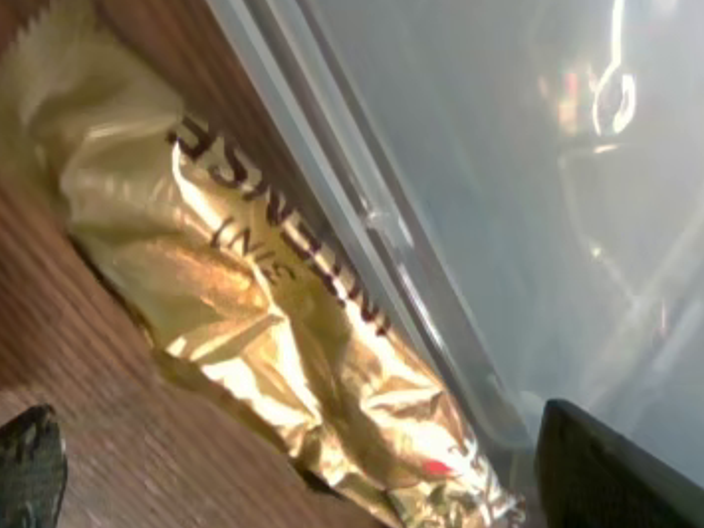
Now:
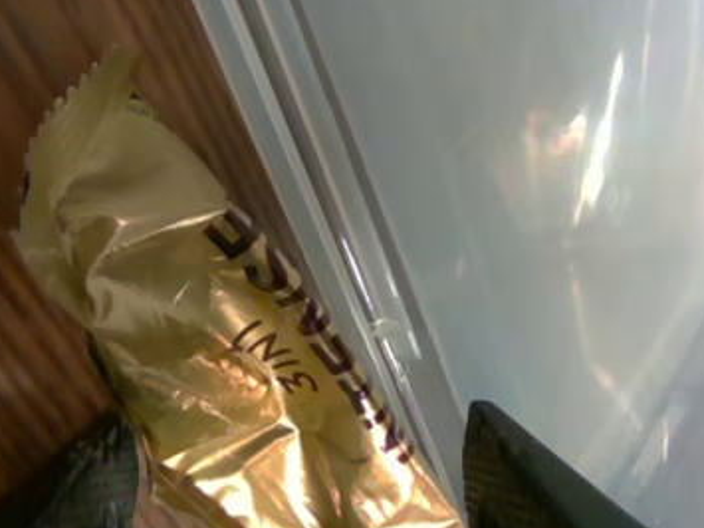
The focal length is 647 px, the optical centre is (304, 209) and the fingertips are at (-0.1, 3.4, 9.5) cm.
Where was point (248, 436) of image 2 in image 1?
[242, 325]
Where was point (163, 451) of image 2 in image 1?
[163, 338]
